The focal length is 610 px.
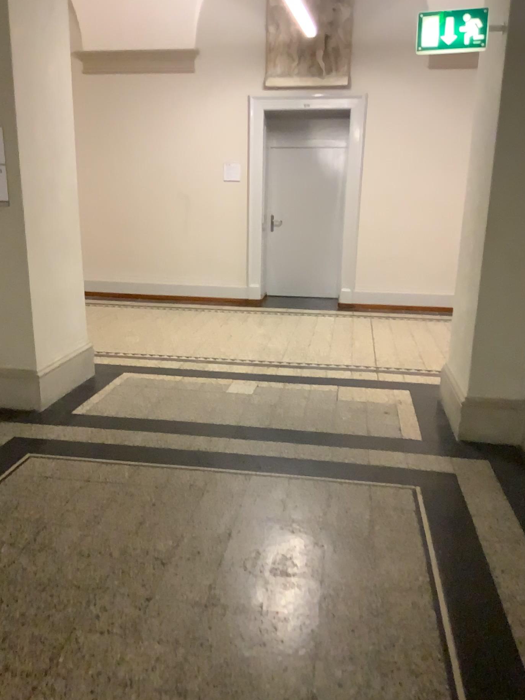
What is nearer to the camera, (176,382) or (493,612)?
(493,612)

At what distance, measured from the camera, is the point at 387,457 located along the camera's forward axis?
338 cm

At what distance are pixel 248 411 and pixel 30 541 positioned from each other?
5.94 feet

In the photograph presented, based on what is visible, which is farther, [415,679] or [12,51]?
[12,51]

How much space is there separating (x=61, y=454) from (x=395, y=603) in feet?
6.51

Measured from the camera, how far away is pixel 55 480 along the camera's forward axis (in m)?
3.04

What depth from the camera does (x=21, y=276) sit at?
379cm

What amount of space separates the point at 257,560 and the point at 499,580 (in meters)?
0.92

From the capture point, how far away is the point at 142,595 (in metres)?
2.20

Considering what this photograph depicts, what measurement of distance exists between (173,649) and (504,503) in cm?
173

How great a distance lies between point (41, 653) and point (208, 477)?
4.24 feet

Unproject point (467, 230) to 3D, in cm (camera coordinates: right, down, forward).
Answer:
(118, -69, 354)

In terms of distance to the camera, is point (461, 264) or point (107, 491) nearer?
point (107, 491)

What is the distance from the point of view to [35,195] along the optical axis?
383cm

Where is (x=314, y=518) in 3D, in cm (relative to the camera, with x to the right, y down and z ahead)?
(23, 75, 274)

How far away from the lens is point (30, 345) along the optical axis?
3876 millimetres

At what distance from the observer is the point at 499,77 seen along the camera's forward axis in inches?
124

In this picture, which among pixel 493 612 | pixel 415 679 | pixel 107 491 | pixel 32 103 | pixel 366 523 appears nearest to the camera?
pixel 415 679

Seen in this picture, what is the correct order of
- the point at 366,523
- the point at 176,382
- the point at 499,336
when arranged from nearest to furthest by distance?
the point at 366,523 → the point at 499,336 → the point at 176,382

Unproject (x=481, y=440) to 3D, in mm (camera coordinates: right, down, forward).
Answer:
(1287, 530, 3603)

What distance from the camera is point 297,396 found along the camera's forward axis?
435 cm

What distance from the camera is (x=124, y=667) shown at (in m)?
1.87

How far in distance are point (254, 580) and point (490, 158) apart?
245 cm
